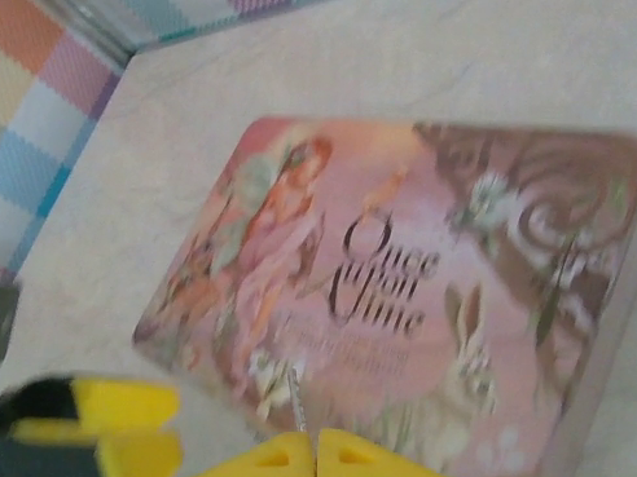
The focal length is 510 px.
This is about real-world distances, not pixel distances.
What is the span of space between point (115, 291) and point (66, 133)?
14.97 inches

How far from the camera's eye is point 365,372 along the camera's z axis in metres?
0.22

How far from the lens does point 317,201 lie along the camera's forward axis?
0.949 feet

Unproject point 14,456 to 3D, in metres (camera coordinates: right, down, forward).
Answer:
(-0.107, 0.077, 0.171)

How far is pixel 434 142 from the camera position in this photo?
10.39 inches

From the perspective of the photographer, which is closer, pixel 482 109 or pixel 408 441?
pixel 408 441

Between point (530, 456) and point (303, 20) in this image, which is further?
point (303, 20)

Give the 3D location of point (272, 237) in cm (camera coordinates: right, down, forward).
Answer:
(-2.7, 0.0, 29.4)

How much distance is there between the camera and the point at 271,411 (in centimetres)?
23.9

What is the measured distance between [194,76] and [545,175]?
0.50m

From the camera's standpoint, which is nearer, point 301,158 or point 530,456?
point 530,456

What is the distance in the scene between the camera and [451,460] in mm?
187

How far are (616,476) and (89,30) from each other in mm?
837

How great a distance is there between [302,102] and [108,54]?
479 millimetres

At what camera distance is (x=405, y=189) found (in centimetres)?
26.0

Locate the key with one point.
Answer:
[297,402]

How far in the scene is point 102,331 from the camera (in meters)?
0.49

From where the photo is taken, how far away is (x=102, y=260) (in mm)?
547
